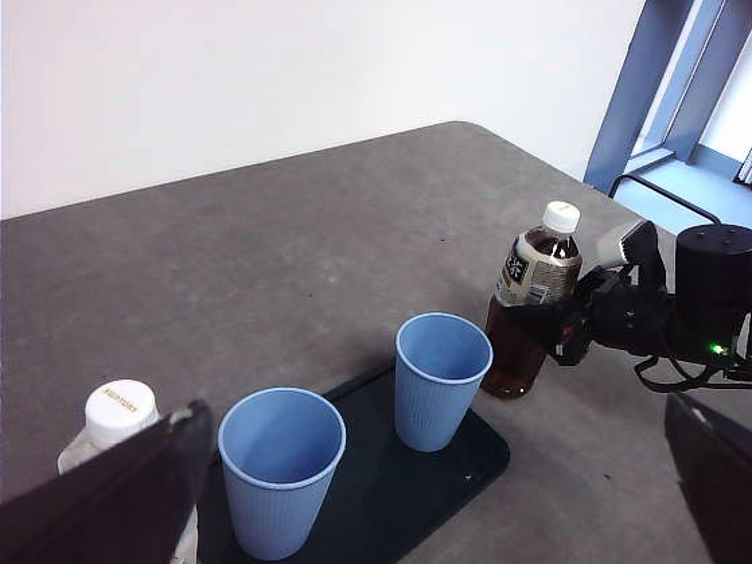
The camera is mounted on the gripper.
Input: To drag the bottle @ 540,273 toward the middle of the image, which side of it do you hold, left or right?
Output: left
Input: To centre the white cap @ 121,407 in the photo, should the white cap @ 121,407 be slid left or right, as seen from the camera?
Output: right
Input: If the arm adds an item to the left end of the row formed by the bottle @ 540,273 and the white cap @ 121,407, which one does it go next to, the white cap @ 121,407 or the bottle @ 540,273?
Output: the white cap
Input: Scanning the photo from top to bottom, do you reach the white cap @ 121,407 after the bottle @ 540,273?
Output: yes
